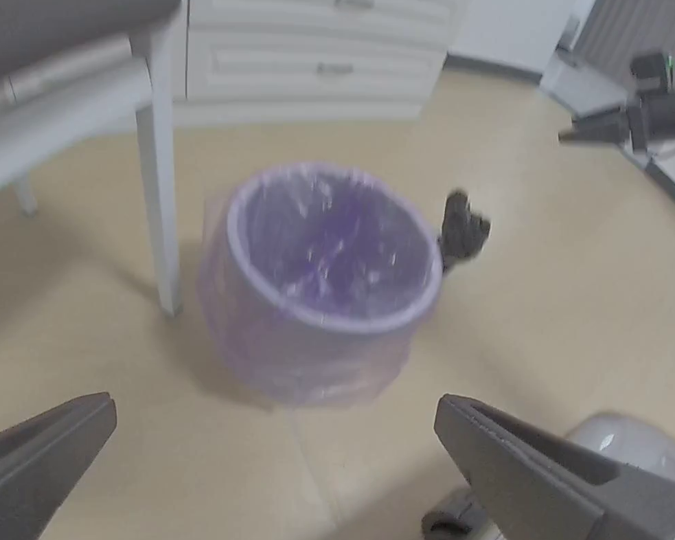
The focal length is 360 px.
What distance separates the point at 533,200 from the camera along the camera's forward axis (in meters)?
1.056

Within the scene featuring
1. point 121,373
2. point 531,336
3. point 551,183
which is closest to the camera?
point 121,373

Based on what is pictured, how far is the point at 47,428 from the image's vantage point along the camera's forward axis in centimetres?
6.0

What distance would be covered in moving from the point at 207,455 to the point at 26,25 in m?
0.464

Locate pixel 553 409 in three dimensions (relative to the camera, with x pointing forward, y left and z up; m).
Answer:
(0.600, -0.400, -0.257)

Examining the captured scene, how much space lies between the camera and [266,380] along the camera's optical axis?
0.370 m

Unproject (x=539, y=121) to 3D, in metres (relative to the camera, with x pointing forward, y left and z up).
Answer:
(1.633, -1.058, 0.719)

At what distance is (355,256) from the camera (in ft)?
1.461

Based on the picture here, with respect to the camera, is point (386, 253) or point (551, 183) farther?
point (551, 183)

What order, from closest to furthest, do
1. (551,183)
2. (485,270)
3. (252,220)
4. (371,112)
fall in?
(252,220), (485,270), (371,112), (551,183)

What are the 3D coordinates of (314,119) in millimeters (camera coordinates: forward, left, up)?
(988, 58, 439)

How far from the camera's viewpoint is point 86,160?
643mm

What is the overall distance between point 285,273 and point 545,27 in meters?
2.476

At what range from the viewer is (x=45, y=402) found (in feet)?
1.180

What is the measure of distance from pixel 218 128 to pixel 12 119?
2.546 ft

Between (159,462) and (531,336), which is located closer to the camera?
(159,462)

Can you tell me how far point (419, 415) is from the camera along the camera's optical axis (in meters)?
0.527

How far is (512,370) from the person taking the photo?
0.627m

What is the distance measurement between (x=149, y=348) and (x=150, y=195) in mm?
243

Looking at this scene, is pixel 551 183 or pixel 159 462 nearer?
pixel 159 462

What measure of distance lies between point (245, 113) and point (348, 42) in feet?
1.092

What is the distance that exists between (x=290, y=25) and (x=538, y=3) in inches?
73.52

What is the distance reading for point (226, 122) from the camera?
0.860m
